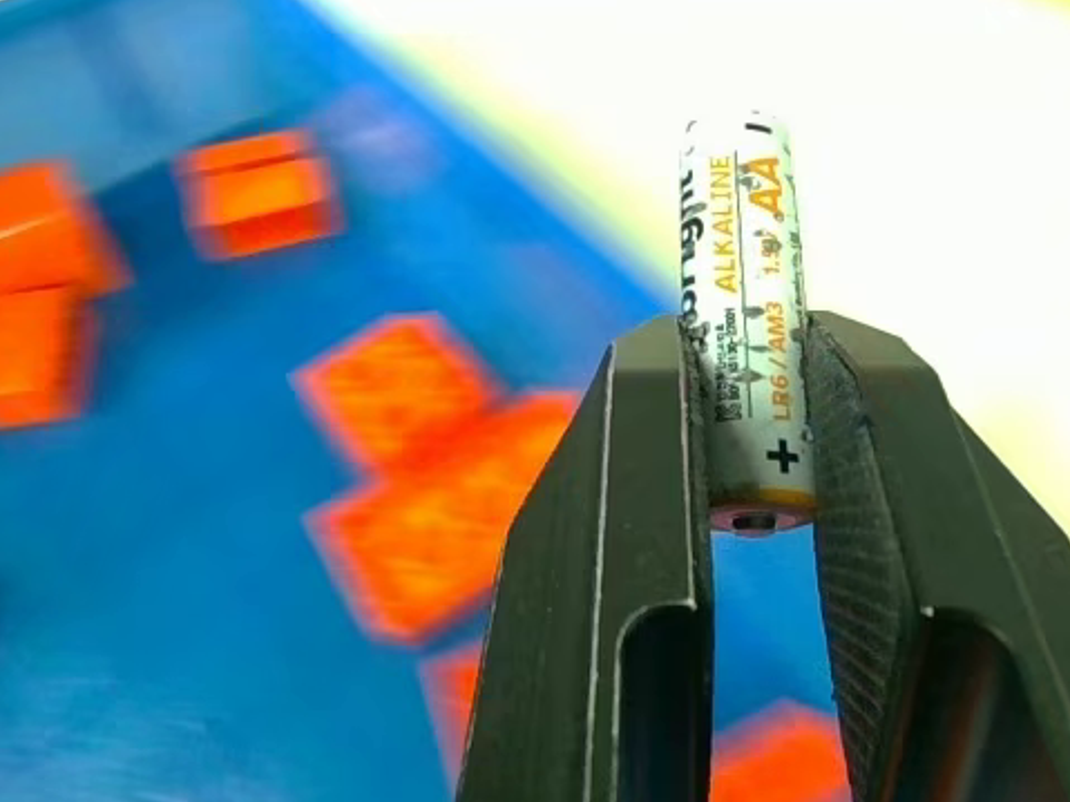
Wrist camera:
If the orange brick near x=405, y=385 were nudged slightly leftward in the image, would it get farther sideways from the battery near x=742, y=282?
yes
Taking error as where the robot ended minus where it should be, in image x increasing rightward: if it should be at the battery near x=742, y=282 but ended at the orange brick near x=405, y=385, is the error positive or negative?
negative
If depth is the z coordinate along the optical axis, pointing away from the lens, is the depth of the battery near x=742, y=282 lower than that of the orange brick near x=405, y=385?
yes
